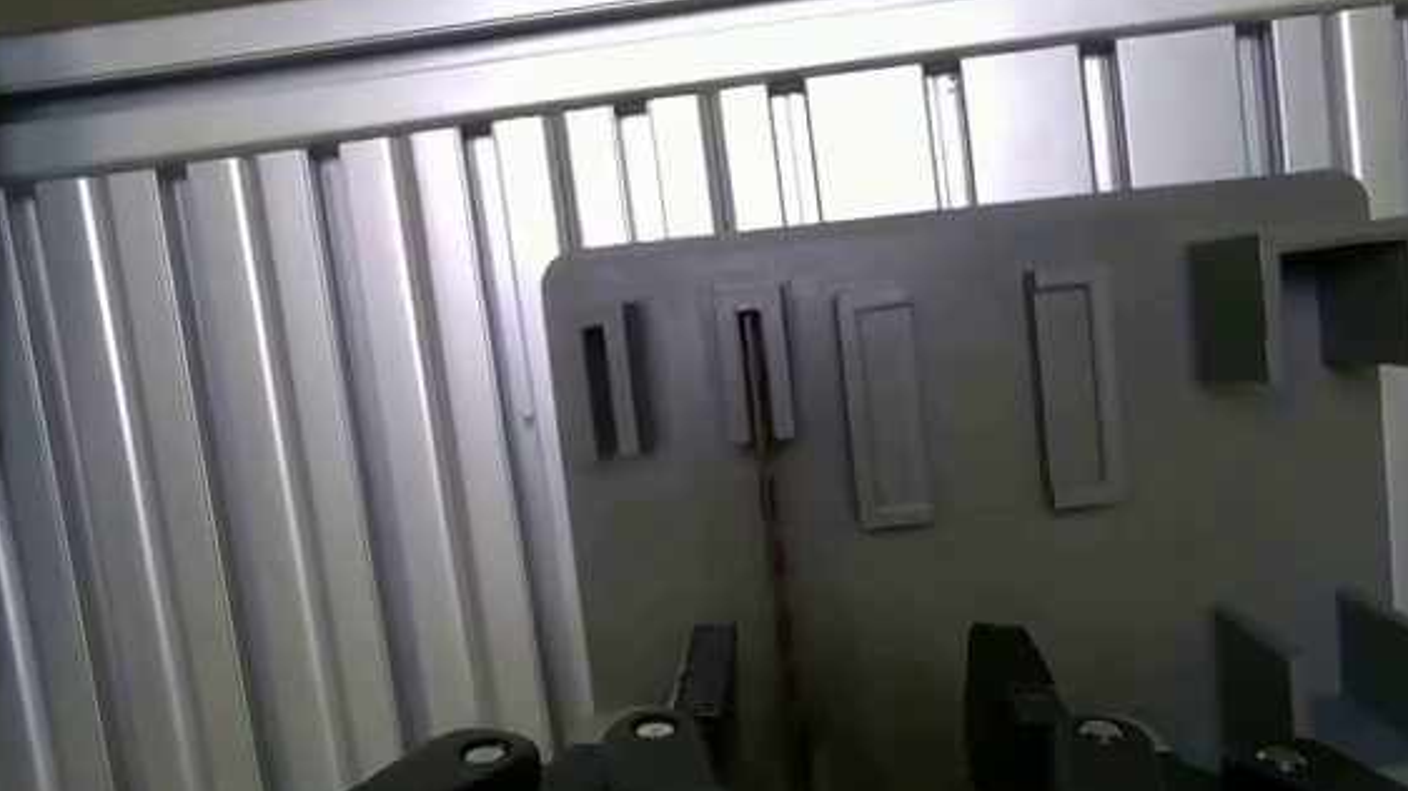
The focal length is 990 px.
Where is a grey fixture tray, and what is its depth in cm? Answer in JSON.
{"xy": [1083, 419], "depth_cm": 23.9}
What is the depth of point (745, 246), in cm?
24.2
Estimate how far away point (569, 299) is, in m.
0.242
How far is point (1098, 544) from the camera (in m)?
0.247
